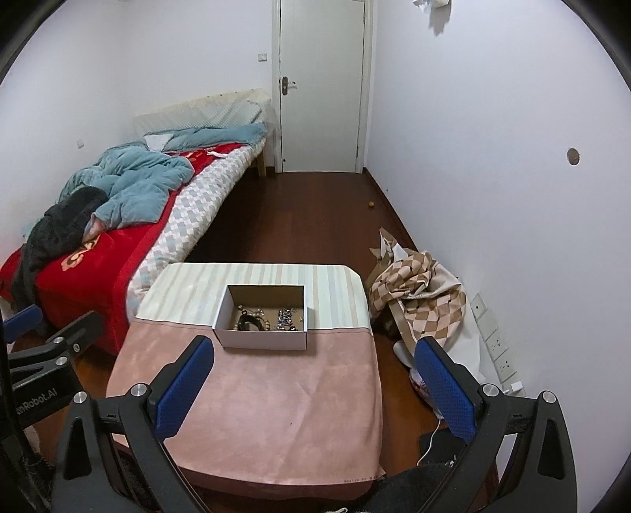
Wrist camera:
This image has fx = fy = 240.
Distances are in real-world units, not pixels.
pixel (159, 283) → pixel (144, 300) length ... 0.07 meters
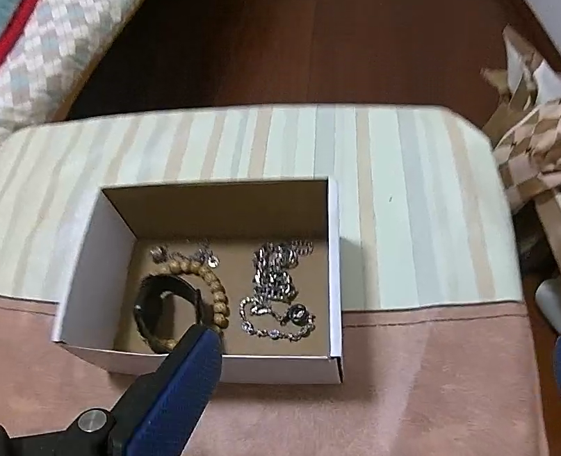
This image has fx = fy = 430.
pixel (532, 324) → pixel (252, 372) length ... 0.64 meters
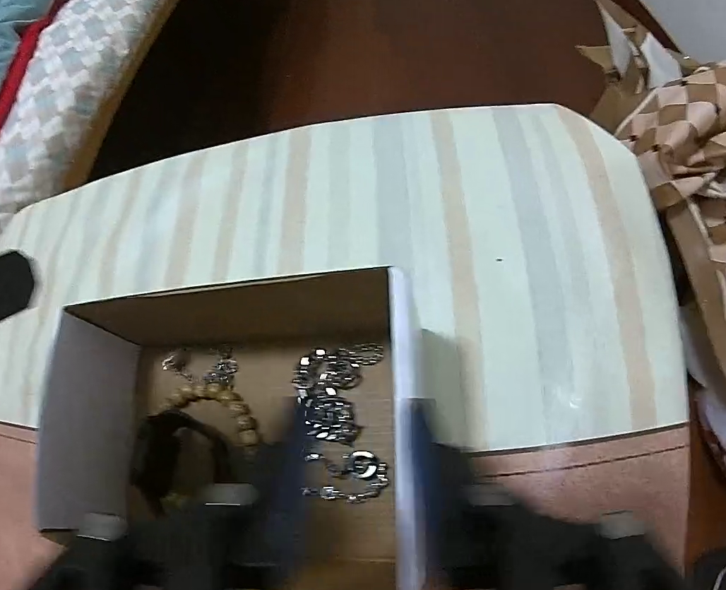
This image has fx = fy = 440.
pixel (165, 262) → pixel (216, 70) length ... 1.07 meters
